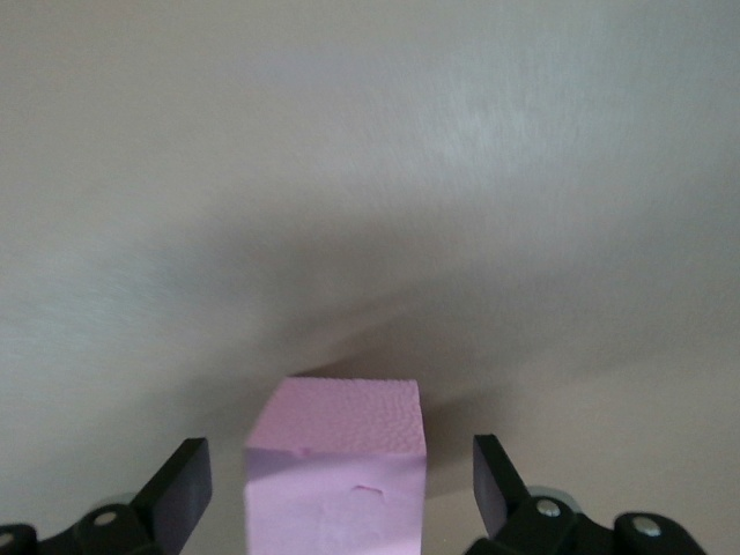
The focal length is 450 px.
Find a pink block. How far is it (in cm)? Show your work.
Pixel: (335, 450)
Edges: (248, 466), (424, 466)
Span in the image = 424 - 248 = 176 px
Real span ~ 5.5 cm
Depth = focal length * real span / span in the image = 450 * 5.5 / 176 = 14.1 cm
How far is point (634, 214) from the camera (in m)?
0.174
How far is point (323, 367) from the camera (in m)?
0.193
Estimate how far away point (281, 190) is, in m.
0.179
